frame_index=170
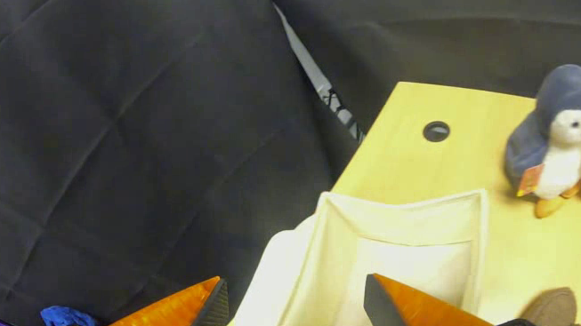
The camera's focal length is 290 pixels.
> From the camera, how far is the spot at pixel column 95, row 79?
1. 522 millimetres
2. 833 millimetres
1
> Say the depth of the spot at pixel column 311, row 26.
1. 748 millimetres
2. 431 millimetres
1
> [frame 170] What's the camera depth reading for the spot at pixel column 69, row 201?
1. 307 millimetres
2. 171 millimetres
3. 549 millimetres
3
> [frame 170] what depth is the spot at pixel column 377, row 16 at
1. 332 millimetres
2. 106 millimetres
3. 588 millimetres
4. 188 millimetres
3
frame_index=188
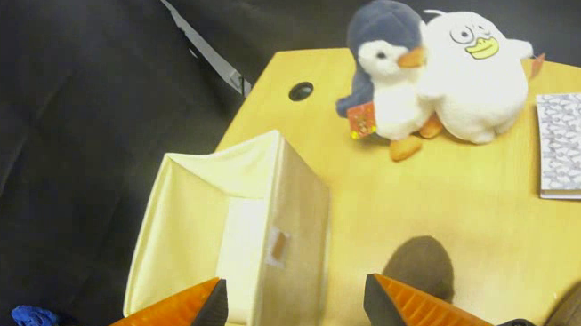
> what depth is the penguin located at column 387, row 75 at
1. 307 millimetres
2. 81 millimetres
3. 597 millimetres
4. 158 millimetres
1
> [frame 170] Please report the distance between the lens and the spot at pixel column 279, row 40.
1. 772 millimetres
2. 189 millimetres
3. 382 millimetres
1
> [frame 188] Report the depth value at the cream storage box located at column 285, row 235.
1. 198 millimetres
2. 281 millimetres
2
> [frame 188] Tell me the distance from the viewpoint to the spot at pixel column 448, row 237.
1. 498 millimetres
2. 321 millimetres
2
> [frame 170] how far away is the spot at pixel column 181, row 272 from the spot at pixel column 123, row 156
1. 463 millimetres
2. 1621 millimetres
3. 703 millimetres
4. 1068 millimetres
1
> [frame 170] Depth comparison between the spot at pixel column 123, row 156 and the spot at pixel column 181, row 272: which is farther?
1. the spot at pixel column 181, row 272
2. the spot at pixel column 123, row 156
1
